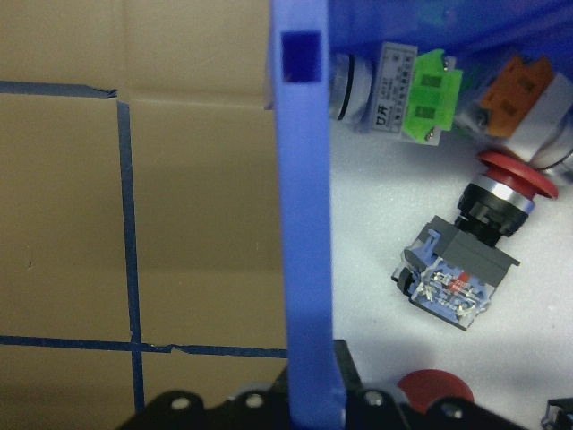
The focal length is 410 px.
> Distance of the point at [233, 245] from camera < 0.66 metres? True or false?
true
> What is the depth value of the point at [3, 97]?
0.347 metres
> Straight-line distance, the point at [46, 331] to the point at [400, 66]?
0.398 metres
> Which is the more distant of the point at [400, 66] and the point at [46, 331]?
the point at [46, 331]
> In this picture, how far from the camera is the point at [471, 161]?
0.357 metres
> Depth to the point at [56, 202], please.
0.369 metres
